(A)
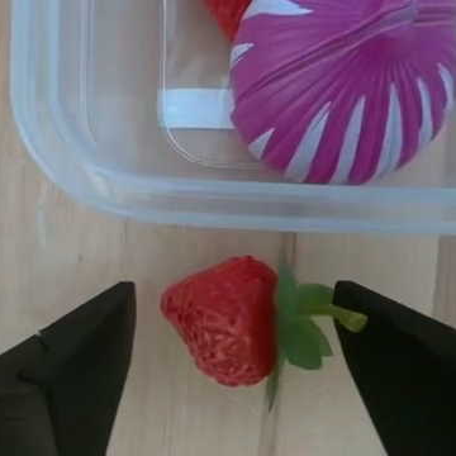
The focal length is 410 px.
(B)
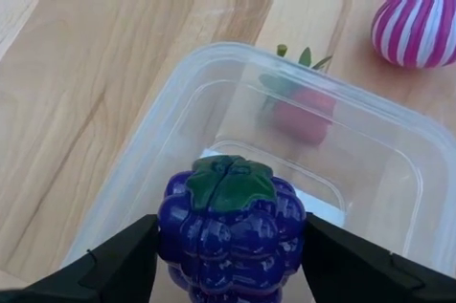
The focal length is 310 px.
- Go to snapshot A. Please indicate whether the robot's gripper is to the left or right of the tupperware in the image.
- right
